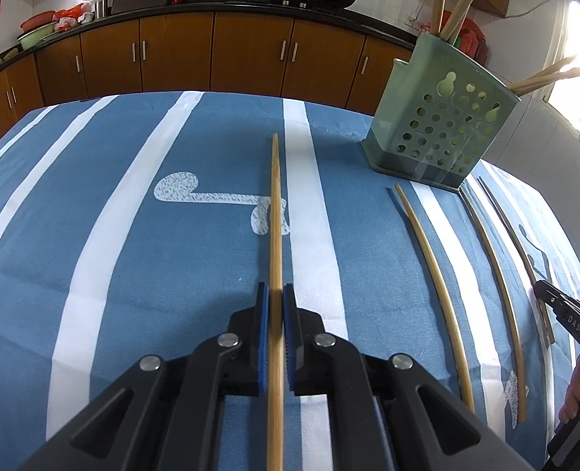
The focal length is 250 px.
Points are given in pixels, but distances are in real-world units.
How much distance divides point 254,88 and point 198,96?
1.067 meters

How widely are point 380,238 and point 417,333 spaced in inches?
2.89

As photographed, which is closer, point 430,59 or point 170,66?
point 430,59

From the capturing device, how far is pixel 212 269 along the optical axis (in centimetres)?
13.5

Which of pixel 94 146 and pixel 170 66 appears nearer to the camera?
pixel 94 146

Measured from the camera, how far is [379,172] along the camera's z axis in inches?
9.19

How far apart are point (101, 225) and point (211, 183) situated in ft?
0.284

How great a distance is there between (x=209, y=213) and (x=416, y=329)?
0.153 metres

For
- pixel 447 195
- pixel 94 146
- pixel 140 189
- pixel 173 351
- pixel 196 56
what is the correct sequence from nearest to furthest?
1. pixel 173 351
2. pixel 140 189
3. pixel 94 146
4. pixel 447 195
5. pixel 196 56

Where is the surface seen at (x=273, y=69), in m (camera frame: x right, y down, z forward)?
(-0.072, -0.845, 1.075)

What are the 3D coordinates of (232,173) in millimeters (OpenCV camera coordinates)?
(-44, -48, 187)

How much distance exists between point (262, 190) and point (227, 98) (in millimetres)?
176

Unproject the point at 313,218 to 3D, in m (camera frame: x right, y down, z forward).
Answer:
(0.016, -0.011, 0.174)

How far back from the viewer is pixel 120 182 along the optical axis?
0.521 feet

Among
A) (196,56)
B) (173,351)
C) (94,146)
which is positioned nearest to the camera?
(173,351)

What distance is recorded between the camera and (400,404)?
50 mm

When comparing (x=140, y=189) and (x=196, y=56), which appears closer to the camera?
(x=140, y=189)

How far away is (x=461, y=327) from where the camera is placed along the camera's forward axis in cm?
14.0

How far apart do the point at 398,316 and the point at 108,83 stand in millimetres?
1570

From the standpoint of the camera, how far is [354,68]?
1.097 m

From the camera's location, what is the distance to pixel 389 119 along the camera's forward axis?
0.203 m

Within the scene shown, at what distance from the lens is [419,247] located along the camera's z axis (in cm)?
17.9

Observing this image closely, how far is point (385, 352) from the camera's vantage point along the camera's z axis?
0.123 metres
